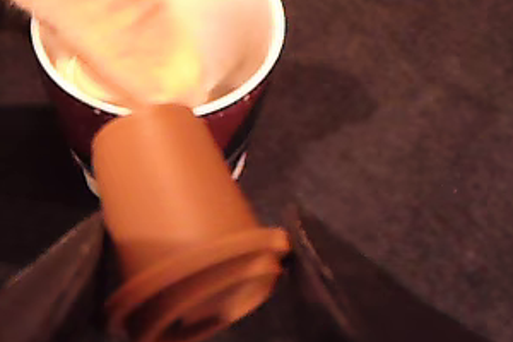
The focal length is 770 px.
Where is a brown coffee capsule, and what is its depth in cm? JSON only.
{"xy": [199, 257], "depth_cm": 10.8}
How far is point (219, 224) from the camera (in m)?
0.115
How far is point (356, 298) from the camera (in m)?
0.094
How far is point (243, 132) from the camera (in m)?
0.267
